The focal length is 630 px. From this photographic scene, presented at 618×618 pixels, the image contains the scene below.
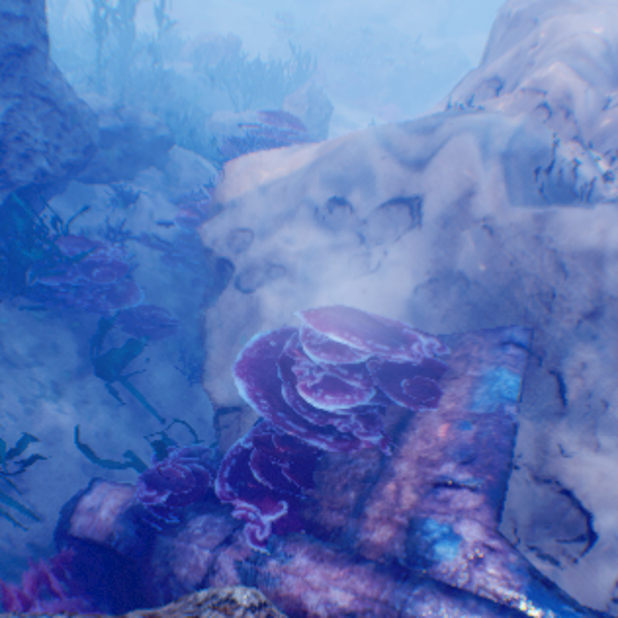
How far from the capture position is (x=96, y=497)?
534 cm

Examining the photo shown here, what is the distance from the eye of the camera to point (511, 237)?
654 centimetres

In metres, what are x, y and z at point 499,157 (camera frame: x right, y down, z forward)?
(1.94, -1.49, 6.92)

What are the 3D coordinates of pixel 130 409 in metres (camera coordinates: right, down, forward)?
(-2.41, 1.38, 8.14)

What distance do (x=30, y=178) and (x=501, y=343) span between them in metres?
6.34

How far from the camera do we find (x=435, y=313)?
6.83 m

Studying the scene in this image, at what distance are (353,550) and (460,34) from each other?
142 feet

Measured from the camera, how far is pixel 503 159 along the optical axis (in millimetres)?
6905

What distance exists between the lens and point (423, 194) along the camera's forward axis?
724 cm

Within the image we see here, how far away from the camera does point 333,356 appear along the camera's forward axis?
4.84 m

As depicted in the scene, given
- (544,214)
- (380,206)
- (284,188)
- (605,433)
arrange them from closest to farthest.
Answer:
(605,433)
(544,214)
(380,206)
(284,188)

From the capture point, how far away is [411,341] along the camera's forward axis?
16.7ft

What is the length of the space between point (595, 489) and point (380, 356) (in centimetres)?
204

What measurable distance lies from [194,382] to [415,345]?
505 cm

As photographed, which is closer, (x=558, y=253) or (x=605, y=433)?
(x=605, y=433)

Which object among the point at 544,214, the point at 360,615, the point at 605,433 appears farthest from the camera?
the point at 544,214

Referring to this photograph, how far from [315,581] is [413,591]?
0.67m

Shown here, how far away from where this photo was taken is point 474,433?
4.40 meters

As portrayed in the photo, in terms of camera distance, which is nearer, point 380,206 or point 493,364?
point 493,364

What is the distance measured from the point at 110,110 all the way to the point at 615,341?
993 centimetres

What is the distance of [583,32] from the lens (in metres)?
10.0

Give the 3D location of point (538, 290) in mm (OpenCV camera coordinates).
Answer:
(2148, -120, 6136)

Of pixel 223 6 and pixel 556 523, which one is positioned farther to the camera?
pixel 223 6
